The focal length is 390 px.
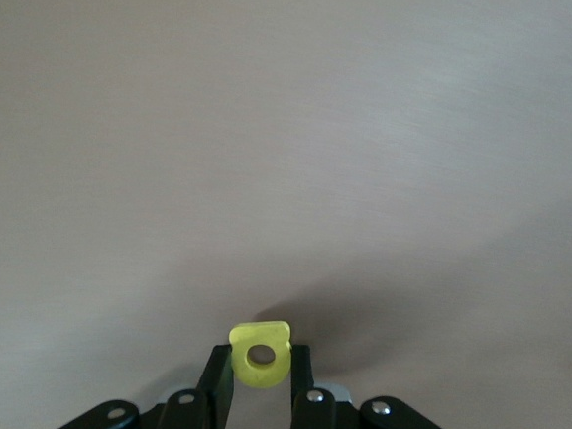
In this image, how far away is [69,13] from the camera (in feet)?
0.584

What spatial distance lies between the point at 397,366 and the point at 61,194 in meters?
0.167

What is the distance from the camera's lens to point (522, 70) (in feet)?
0.530

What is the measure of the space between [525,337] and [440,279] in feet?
0.137

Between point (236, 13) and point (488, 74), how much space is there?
112 mm

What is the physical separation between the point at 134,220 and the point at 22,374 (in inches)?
3.47

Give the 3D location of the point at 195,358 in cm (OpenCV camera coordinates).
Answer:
(-4.0, 6.3, 16.8)

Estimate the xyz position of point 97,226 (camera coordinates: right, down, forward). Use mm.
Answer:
(-85, 5, 173)

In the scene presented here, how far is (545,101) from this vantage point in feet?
0.526

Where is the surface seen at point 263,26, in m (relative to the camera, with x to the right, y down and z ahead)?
(-0.010, -0.083, 0.171)

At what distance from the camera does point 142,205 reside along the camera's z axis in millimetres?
172

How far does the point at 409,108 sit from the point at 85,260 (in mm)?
159

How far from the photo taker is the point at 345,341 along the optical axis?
0.534 ft

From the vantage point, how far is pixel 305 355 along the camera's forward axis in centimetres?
14.9

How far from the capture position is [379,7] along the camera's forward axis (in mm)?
167

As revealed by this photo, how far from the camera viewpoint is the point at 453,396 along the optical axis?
15.9cm

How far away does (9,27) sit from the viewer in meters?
0.180

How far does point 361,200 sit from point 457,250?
0.148 ft
